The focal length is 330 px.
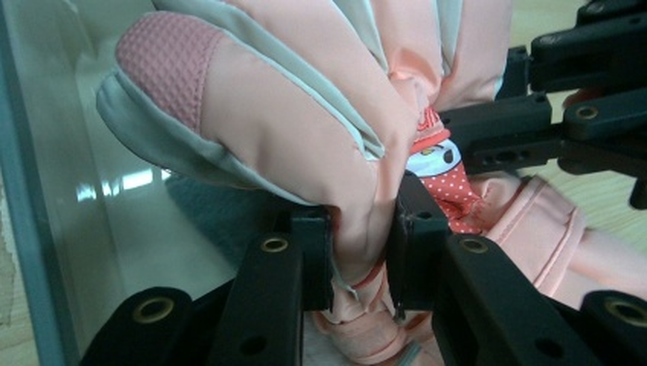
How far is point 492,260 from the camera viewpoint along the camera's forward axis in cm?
6.5

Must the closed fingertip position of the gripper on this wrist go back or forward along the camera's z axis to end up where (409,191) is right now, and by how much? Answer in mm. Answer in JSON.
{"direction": "back", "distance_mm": 29}

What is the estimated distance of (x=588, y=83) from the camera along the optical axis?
12.2 cm

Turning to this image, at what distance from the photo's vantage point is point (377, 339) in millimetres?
94

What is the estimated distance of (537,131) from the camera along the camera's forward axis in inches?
3.46

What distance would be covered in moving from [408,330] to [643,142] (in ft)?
0.253

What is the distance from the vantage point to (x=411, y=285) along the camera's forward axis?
7.7cm

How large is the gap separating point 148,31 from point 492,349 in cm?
8.4

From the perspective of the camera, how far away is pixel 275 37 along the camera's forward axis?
0.069m

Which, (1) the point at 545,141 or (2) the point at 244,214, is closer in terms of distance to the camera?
(1) the point at 545,141

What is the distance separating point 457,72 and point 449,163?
0.025 metres

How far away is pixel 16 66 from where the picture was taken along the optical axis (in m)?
0.102

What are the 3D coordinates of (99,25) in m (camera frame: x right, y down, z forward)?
(-0.121, -0.086, 0.178)

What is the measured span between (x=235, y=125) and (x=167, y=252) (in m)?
0.123

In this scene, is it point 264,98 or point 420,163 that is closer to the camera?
point 264,98

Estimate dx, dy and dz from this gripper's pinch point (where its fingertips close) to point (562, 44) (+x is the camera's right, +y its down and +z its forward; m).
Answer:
(0.075, -0.057, 0.003)

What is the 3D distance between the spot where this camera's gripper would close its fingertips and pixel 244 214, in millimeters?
88

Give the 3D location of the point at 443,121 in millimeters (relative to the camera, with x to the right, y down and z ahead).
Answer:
(33, -17, 91)

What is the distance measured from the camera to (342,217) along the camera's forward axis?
8.1 centimetres

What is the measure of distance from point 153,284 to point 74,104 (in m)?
0.097

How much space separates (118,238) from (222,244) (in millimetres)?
49

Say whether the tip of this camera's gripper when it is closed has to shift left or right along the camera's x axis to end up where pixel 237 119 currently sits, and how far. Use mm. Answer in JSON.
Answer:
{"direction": "left", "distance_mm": 28}

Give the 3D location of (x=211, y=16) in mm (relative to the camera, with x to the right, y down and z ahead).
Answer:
(-23, -35, 68)

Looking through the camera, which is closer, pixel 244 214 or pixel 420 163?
pixel 420 163

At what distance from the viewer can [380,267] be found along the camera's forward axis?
89 millimetres

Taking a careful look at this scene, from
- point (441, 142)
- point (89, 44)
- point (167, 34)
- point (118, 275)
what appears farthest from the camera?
point (89, 44)

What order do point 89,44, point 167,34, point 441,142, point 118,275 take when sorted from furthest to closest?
point 89,44, point 118,275, point 441,142, point 167,34
